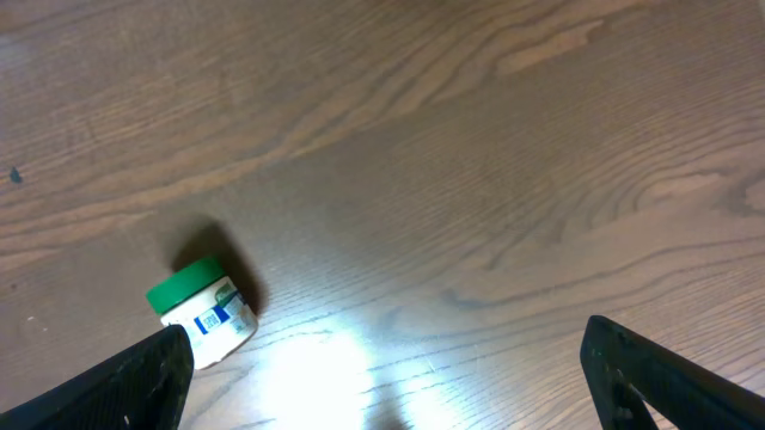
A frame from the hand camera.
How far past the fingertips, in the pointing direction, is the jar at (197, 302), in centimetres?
Close to 18.9 cm.
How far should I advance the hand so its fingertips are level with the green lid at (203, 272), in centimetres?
Something like 21.6 cm.
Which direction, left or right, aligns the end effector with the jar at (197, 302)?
Left, I think.
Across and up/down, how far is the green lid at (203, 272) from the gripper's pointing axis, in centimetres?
It's 15.6 cm to the left and 11.8 cm down.
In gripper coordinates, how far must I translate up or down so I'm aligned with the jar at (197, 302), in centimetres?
For the arm to point straight at the jar at (197, 302), its up/down shift in the gripper's frame is 13.0 cm down.
